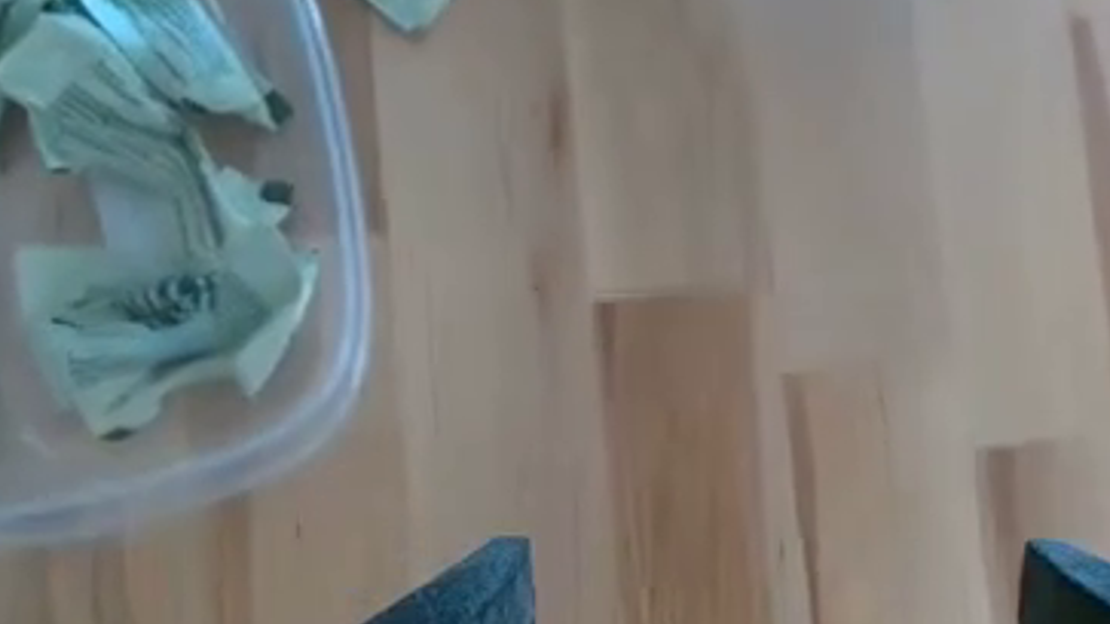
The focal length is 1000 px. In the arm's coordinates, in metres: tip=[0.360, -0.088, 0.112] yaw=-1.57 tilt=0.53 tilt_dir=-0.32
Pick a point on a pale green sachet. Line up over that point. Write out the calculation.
Pale green sachet: at (142, 328)
Going straight down, the gripper lands at: (648, 564)
Gap right in the picture ~ -0.108 m
Gap up in the picture ~ 0.048 m
Picture right, in the arm's axes = (cos(yaw), sin(yaw)) = (cos(-1.57), sin(-1.57)) = (0.001, -1.000)
Picture up, in the arm's axes = (-sin(yaw), cos(yaw)) = (1.000, 0.001)
Move = gap right * picture right + gap up * picture up = -0.108 * (0.001, -1.000) + 0.048 * (1.000, 0.001) = (0.048, 0.108) m
Target = tip + move = (0.360, -0.088) + (0.048, 0.108) = (0.408, 0.020) m
Length of the move = sqrt(0.048**2 + 0.108**2) = 0.118 m
Already lined up (within 0.02 m)? 0.118 >= 0.02, so no
